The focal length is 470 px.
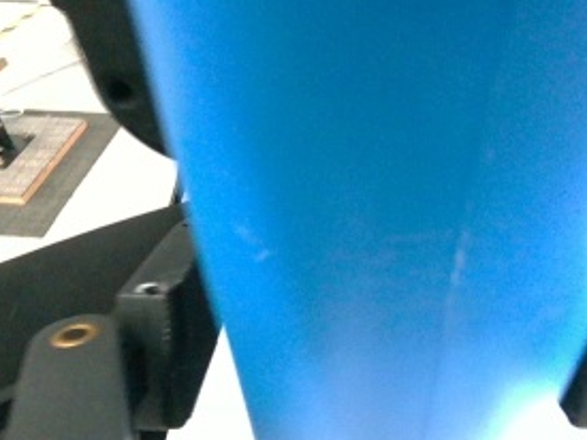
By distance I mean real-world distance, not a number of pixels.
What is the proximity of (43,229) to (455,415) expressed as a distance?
1.344 m

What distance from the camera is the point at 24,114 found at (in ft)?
5.418

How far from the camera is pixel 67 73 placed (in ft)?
6.344

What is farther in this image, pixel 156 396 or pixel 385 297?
pixel 156 396

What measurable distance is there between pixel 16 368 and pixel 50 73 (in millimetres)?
1939

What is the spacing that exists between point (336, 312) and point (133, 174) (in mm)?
1430

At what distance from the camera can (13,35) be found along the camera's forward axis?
2.242 metres

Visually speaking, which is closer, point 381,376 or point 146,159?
point 381,376

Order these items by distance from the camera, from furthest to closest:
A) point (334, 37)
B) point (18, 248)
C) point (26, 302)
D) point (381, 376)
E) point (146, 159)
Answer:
point (146, 159) → point (18, 248) → point (26, 302) → point (381, 376) → point (334, 37)

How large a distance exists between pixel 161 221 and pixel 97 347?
0.343 metres

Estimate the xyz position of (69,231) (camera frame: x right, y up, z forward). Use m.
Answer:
(-0.572, -0.030, 1.215)

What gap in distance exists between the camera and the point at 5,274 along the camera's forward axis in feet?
1.175

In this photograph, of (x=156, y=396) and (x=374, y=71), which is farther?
(x=156, y=396)

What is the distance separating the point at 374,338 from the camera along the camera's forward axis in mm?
56

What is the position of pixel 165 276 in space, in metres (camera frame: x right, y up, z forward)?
(-0.022, -0.010, 0.081)

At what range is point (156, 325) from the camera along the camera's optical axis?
74 mm

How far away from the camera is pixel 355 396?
62 millimetres

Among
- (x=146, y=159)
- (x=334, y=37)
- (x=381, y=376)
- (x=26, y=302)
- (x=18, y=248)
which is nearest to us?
(x=334, y=37)

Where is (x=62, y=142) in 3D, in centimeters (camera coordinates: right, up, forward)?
(-73.4, 24.9, 151.4)

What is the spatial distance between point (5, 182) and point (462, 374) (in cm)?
156.0

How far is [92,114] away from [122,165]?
36.9 cm

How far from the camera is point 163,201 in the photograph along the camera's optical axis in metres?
1.295

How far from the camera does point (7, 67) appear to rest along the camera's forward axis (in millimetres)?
1995
